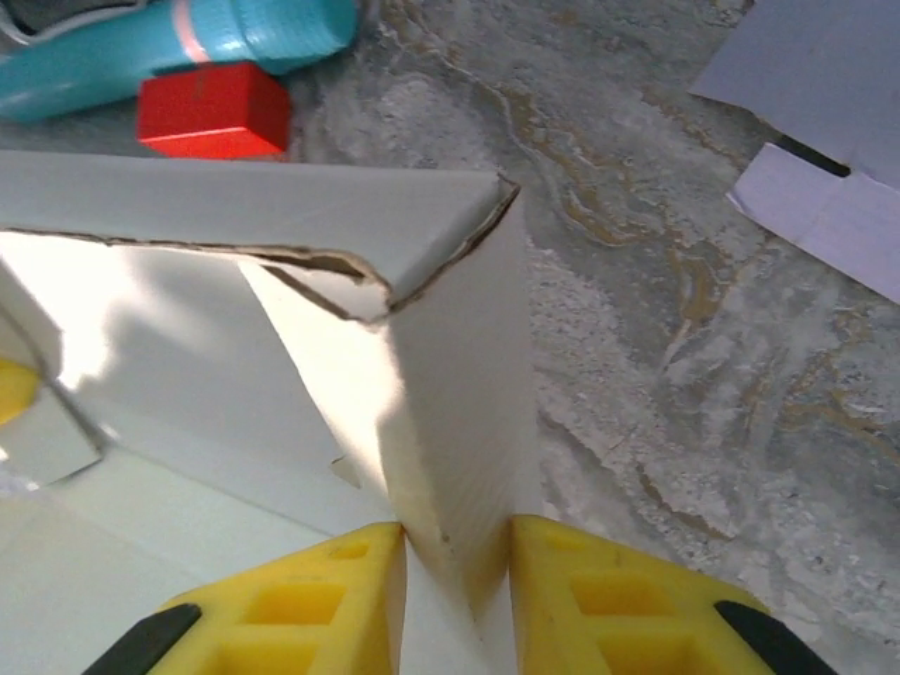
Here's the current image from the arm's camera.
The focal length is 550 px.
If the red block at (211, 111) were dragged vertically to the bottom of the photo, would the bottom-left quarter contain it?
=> yes
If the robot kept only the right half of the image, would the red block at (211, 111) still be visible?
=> no
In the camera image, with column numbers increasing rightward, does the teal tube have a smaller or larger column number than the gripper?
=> smaller
